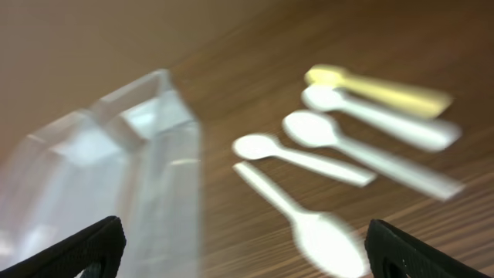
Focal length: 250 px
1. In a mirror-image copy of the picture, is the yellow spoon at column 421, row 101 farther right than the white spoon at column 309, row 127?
no
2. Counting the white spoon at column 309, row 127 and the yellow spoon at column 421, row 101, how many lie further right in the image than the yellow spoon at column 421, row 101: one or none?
none
